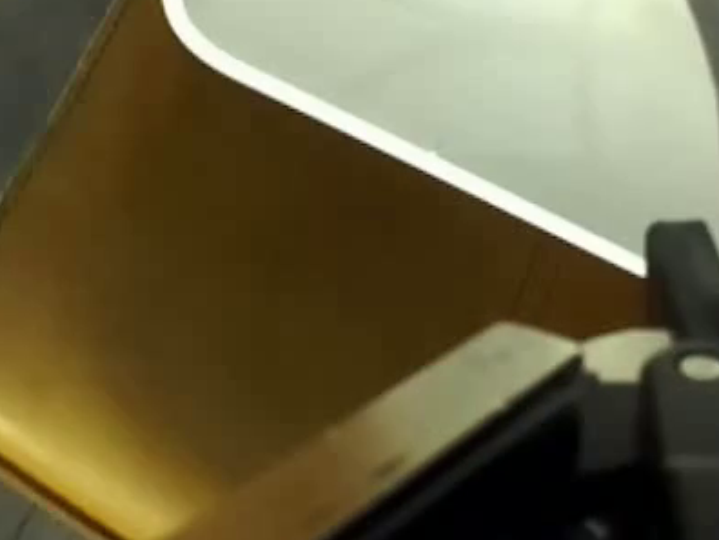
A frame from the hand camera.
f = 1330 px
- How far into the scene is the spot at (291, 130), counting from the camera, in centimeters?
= 47.1
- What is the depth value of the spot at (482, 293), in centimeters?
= 47.2
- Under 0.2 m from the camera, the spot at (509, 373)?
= yes
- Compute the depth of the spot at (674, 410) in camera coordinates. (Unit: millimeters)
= 119
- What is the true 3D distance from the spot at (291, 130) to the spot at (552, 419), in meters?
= 0.361
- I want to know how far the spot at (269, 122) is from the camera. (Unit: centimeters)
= 46.9
